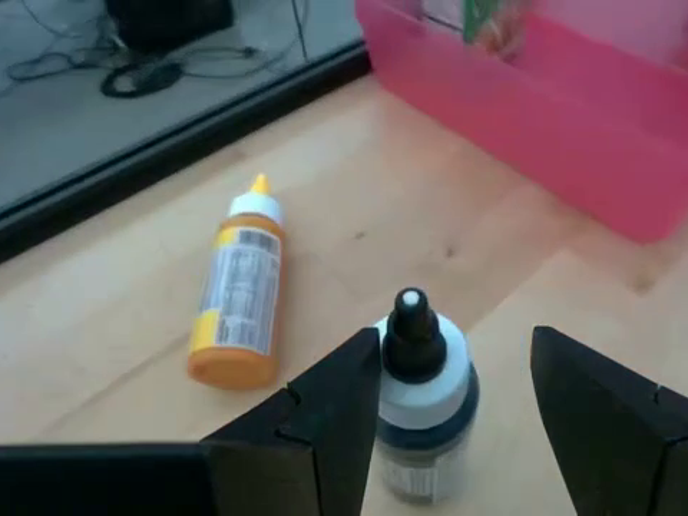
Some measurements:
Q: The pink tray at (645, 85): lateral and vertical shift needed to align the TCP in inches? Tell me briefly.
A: Just 6.3 inches right and 2.5 inches up.
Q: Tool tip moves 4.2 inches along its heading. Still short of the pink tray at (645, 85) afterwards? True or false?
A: True
